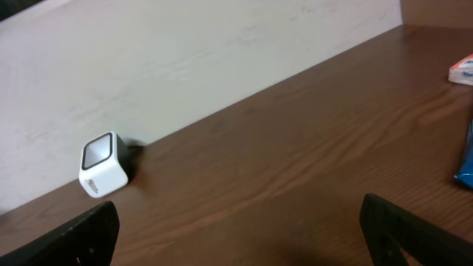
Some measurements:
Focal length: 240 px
<question>From the tips of the fingers, how far is it to the small white packet located at [461, 72] in cm? A rough figure will do. Format: JSON</question>
<answer>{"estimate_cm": 43}</answer>
